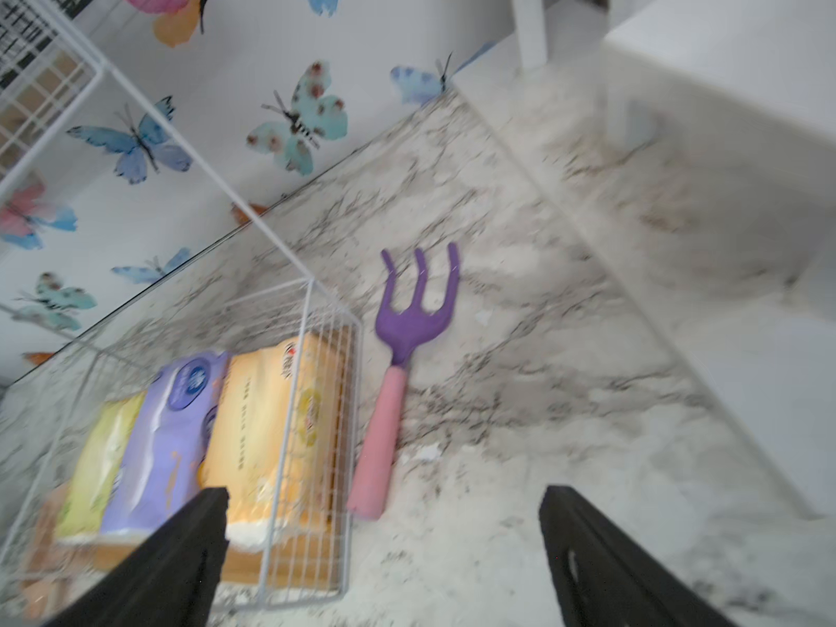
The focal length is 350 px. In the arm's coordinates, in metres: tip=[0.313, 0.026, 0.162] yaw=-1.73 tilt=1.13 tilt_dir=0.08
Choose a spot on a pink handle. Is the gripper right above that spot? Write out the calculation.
Pink handle: at (368, 495)
Where the gripper would land: (497, 546)
Gap right in the picture ≈ -0.075 m
Gap up in the picture ≈ 0.027 m
Picture right, in the arm's axes = (cos(yaw), sin(yaw)) = (cos(-1.73), sin(-1.73)) = (-0.159, -0.987)
Picture up, in the arm's axes = (-sin(yaw), cos(yaw)) = (0.987, -0.159)
Move = gap right * picture right + gap up * picture up = -0.075 * (-0.159, -0.987) + 0.027 * (0.987, -0.159) = (0.039, 0.070) m
Target = tip + move = (0.313, 0.026) + (0.039, 0.070) = (0.352, 0.096) m
Length of the move = sqrt(0.039^2 + 0.070^2) = 0.080 m
Lined up (within 0.02 m)? 0.080 >= 0.02, so no
